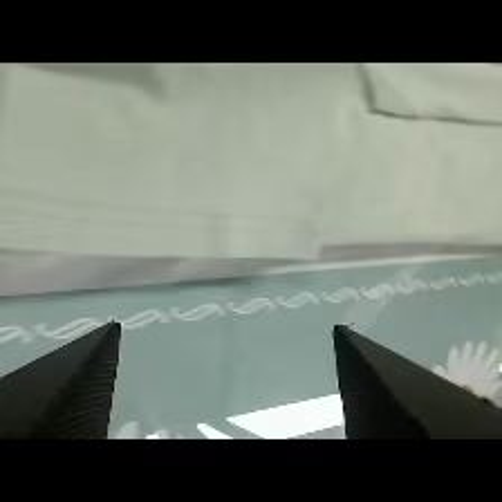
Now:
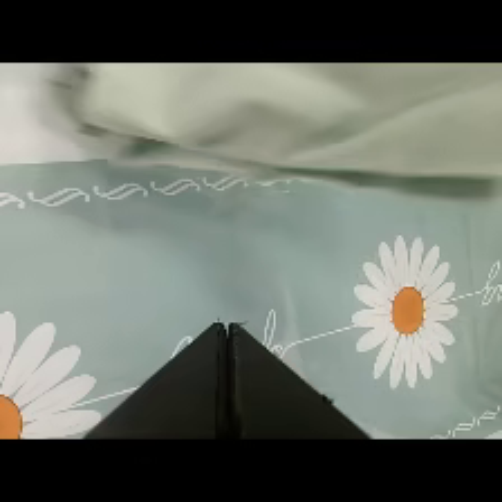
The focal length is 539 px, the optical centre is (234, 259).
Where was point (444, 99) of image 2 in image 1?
out of view
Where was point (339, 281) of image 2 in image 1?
hidden
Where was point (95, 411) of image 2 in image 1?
out of view
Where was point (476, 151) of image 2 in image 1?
out of view
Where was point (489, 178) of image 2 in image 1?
out of view
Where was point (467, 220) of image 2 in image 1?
out of view
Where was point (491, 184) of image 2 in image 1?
out of view
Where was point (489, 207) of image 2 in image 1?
out of view
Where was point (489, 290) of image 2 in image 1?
out of view
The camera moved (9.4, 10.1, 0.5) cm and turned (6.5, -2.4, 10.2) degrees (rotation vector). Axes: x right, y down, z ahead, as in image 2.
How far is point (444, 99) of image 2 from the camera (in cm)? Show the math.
Match in image 1: out of view, so can't triangulate
Depth ≈ 44.5 cm
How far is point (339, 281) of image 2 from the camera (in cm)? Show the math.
Match in image 1: hidden, so can't triangulate
Depth ≈ 38.9 cm
